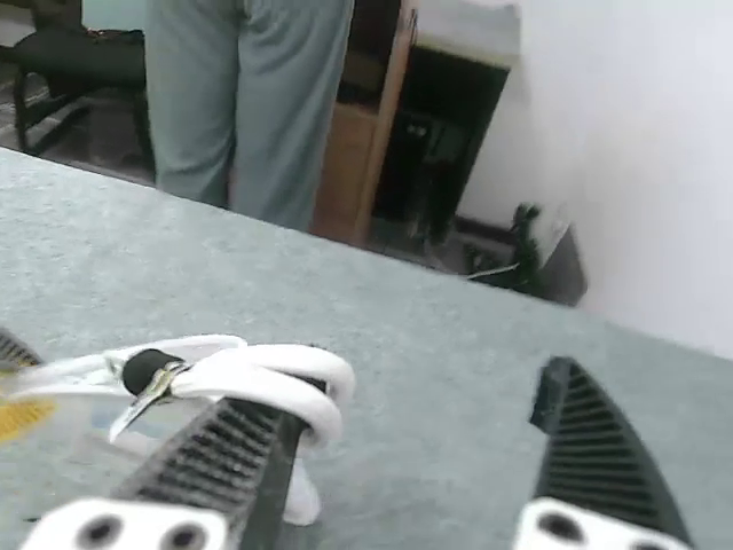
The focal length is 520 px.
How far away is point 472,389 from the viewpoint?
0.493 metres

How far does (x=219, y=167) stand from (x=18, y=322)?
24.02 inches

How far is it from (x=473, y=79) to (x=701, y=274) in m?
0.785

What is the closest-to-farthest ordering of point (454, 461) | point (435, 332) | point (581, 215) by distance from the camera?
point (454, 461) < point (435, 332) < point (581, 215)

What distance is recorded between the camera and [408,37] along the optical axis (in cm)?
122.9

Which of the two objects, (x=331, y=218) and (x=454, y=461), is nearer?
(x=454, y=461)

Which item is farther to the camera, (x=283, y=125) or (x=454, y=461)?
(x=283, y=125)

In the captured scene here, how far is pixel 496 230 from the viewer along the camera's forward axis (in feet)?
5.949

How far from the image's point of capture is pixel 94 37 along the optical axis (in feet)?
4.763

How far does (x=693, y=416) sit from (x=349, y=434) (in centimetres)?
34.7

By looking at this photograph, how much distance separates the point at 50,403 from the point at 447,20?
1376 mm

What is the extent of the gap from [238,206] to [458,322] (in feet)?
2.132

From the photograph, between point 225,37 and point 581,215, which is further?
point 581,215

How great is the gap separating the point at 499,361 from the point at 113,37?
4.799 ft

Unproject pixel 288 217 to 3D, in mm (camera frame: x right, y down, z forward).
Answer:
(-151, -107, 1076)

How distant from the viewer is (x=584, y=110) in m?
1.412

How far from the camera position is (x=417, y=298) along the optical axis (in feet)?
1.881

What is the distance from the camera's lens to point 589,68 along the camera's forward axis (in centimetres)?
139.8

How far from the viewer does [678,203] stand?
989 millimetres

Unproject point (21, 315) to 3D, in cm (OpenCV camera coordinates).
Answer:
(-30.5, 4.2, 46.8)

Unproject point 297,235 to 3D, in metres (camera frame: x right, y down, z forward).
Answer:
(-0.076, -0.040, 0.620)

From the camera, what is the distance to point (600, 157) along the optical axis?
1308 millimetres

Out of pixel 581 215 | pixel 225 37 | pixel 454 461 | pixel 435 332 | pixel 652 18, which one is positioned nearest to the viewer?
pixel 454 461
